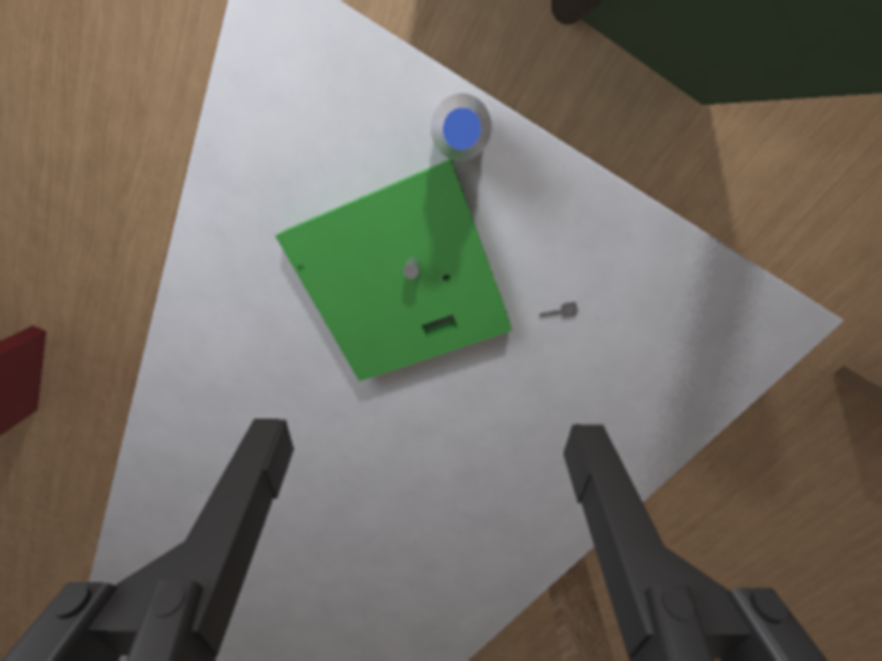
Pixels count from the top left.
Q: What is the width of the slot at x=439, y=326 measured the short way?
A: 1.9 cm
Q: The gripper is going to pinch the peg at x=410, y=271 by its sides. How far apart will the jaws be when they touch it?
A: 1.6 cm
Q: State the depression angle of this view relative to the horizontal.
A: 63°
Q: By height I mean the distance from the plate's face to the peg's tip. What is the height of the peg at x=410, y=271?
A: 2.4 cm
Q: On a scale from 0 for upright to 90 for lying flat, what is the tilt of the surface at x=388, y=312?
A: 90°
